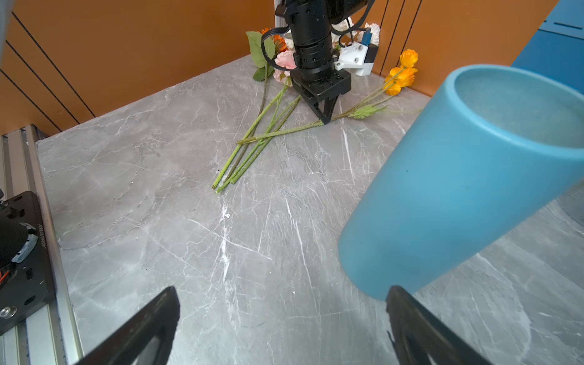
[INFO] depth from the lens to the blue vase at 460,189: 11 centimetres
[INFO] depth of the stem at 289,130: 42 centimetres
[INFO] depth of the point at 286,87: 50 centimetres
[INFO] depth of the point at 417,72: 53 centimetres
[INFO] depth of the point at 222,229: 30 centimetres
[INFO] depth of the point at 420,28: 48 centimetres
